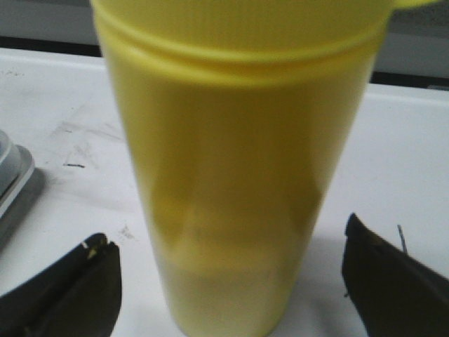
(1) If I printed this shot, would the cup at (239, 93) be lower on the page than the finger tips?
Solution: no
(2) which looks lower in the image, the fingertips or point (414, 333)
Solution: point (414, 333)
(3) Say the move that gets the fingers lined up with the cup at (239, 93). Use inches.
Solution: 0.0 inches to the right; 2.3 inches up
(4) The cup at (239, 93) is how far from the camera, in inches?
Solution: 2.6 inches
